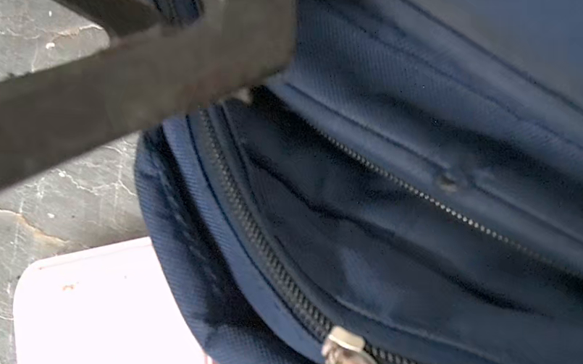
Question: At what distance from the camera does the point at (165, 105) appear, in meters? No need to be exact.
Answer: 0.07 meters

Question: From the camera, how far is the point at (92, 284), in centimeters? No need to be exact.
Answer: 19 centimeters

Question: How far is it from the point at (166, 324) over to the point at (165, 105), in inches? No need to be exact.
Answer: 5 inches

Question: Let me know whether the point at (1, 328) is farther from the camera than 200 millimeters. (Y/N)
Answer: Y

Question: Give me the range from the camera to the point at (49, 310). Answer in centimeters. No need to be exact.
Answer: 20 centimeters

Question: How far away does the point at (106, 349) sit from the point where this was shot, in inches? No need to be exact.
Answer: 7 inches

